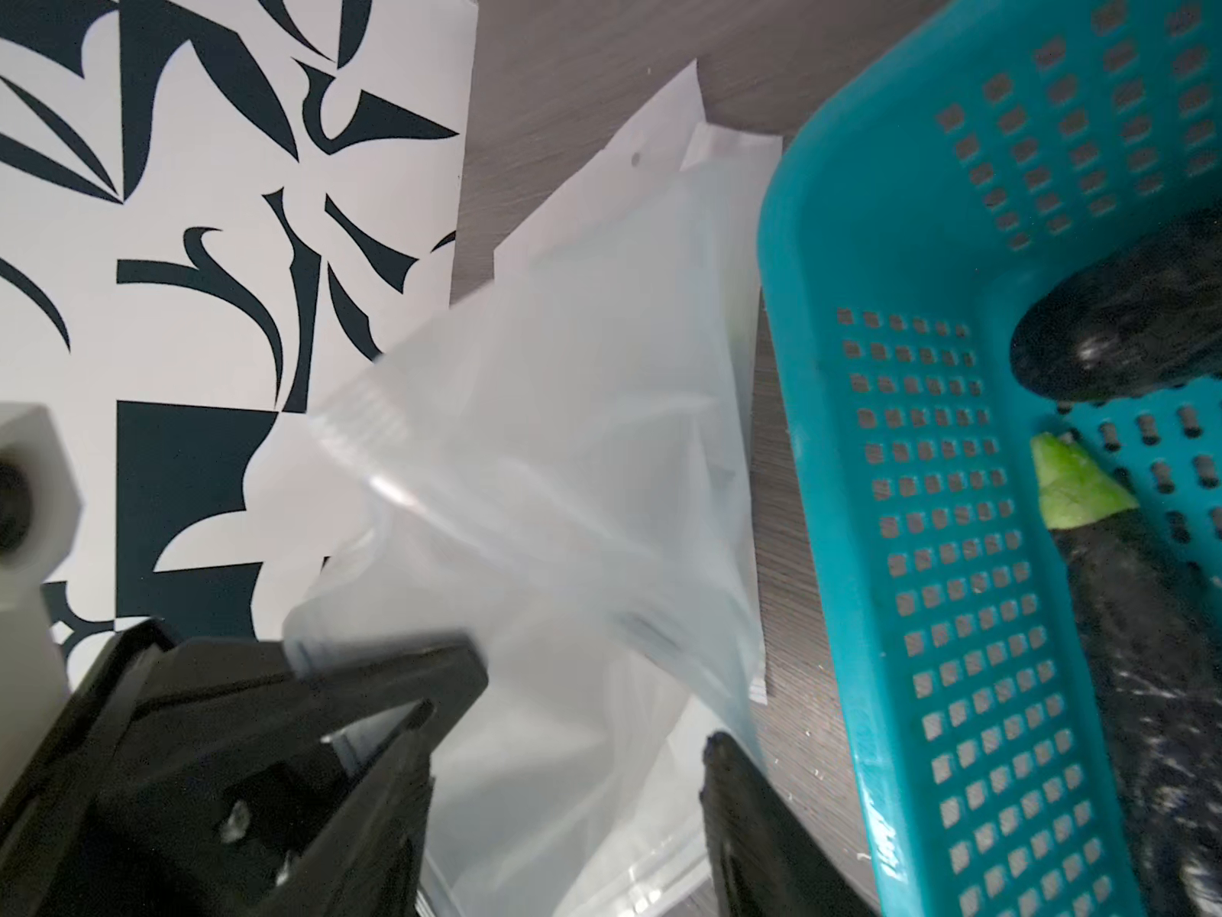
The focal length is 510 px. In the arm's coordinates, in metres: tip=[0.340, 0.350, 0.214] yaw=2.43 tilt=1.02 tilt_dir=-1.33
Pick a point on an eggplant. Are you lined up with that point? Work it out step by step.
Eggplant: pixel (1169, 750)
Going straight down, the gripper lands at: (821, 663)
Offset right in the picture: about 0.061 m
Offset up in the picture: about -0.019 m
Picture right, in the arm's axes = (cos(yaw), sin(yaw)) = (cos(2.43), sin(2.43)) = (-0.757, 0.653)
Picture up, in the arm's axes = (-sin(yaw), cos(yaw)) = (-0.653, -0.757)
Move = offset right * picture right + offset up * picture up = 0.061 * (-0.757, 0.653) + (-0.019) * (-0.653, -0.757) = (-0.034, 0.054) m
New position = tip + move = (0.340, 0.350) + (-0.034, 0.054) = (0.306, 0.404) m
Distance to move = sqrt((-0.034)^2 + 0.054^2) = 0.064 m
Lined up (within 0.02 m)? 0.064 >= 0.02, so no
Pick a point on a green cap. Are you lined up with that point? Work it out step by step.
Green cap: pixel (1083, 494)
Going straight down, the gripper lands at: (821, 663)
Offset right in the picture: about 0.044 m
Offset up in the picture: about 0.046 m
Picture right, in the arm's axes = (cos(yaw), sin(yaw)) = (cos(2.43), sin(2.43)) = (-0.757, 0.653)
Picture up, in the arm's axes = (-sin(yaw), cos(yaw)) = (-0.653, -0.757)
Move = offset right * picture right + offset up * picture up = 0.044 * (-0.757, 0.653) + 0.046 * (-0.653, -0.757) = (-0.063, -0.006) m
New position = tip + move = (0.340, 0.350) + (-0.063, -0.006) = (0.277, 0.344) m
Distance to move = sqrt((-0.063)^2 + (-0.006)^2) = 0.063 m
Lined up (within 0.02 m)? 0.063 >= 0.02, so no
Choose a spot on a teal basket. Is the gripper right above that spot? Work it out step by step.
Teal basket: pixel (1047, 125)
Going straight down, the gripper lands at: (821, 663)
Offset right in the picture: about 0.046 m
Offset up in the picture: about 0.143 m
Picture right, in the arm's axes = (cos(yaw), sin(yaw)) = (cos(2.43), sin(2.43)) = (-0.757, 0.653)
Picture up, in the arm's axes = (-sin(yaw), cos(yaw)) = (-0.653, -0.757)
Move = offset right * picture right + offset up * picture up = 0.046 * (-0.757, 0.653) + 0.143 * (-0.653, -0.757) = (-0.128, -0.078) m
New position = tip + move = (0.340, 0.350) + (-0.128, -0.078) = (0.212, 0.272) m
Distance to move = sqrt((-0.128)^2 + (-0.078)^2) = 0.150 m
Lined up (within 0.02 m)? 0.150 >= 0.02, so no
